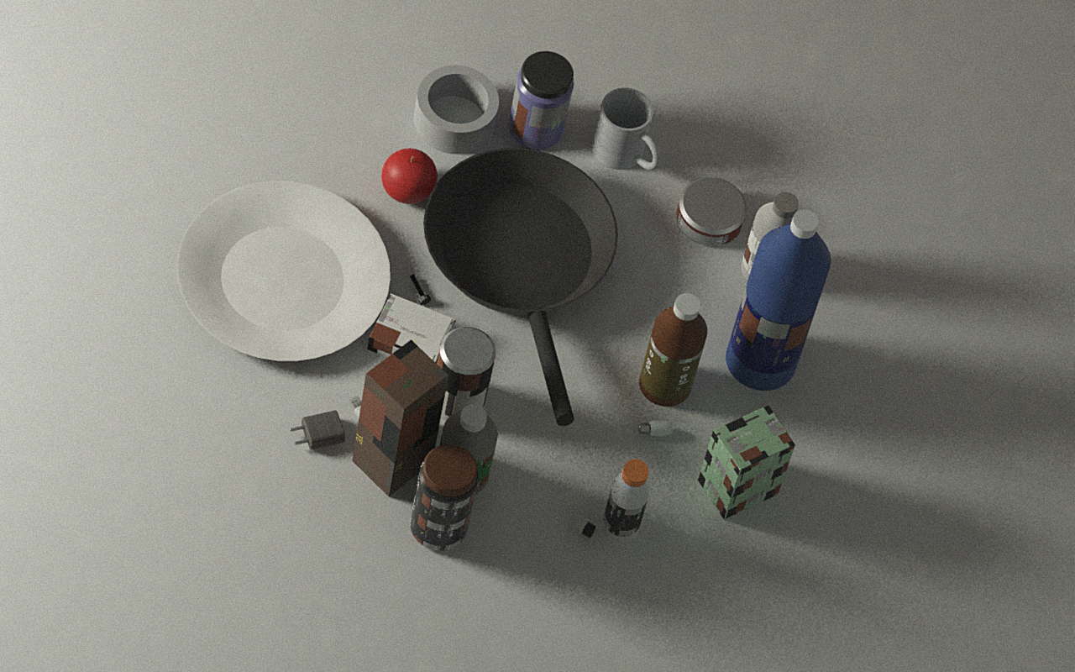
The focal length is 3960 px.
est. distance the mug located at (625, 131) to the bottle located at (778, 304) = 37 centimeters
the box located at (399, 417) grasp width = 10 centimeters
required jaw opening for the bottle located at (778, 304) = 9 centimeters
